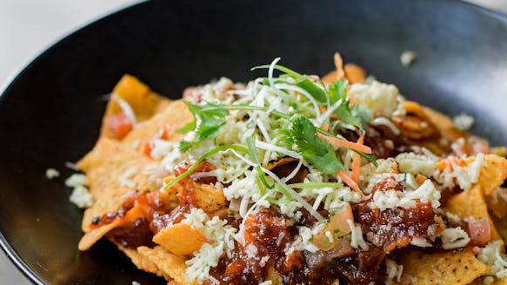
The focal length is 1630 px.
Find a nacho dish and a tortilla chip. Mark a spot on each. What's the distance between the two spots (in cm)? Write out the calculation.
Nacho dish: pixel (303, 207), depth ≈ 63.5 cm
Tortilla chip: pixel (124, 164), depth ≈ 69.0 cm
Offset across the image ≈ 7.5 cm
Depth offset = 69.0 - 63.5 = 5.5 cm
Total distance = √(offset across the image² + depth offset²) = √(7.5² + 5.5²) = 9.3 cm
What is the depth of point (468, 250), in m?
0.64
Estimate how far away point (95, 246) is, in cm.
66.8
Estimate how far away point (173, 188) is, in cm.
66.0
